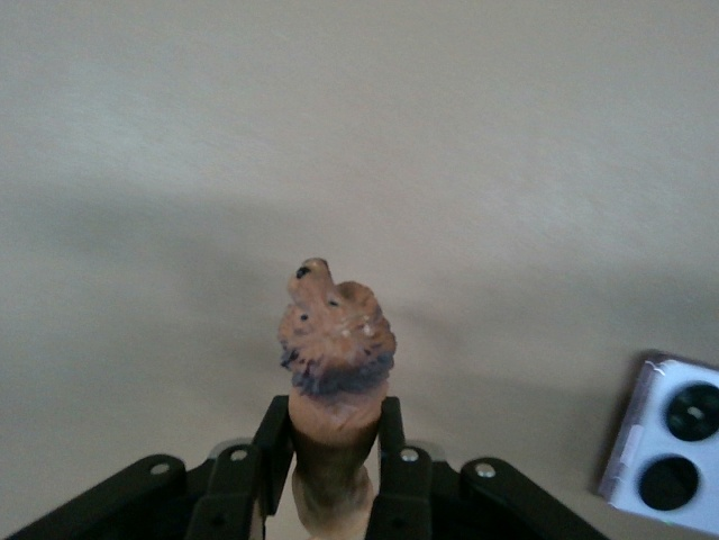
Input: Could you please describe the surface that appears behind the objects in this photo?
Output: It is a plain, pale greyish-beige surface with soft shadows on it.
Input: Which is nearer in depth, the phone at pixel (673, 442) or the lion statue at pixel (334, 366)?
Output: The lion statue.
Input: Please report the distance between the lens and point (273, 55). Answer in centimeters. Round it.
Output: About 22 cm.
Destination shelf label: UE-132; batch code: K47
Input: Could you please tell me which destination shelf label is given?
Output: The destination shelf label is UE-132.
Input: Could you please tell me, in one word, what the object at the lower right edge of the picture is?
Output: Phone
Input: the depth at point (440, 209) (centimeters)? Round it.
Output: About 22 cm.
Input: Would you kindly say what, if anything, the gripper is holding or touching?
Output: The gripper is holding a brown animal figurine with a dark band around its neck.
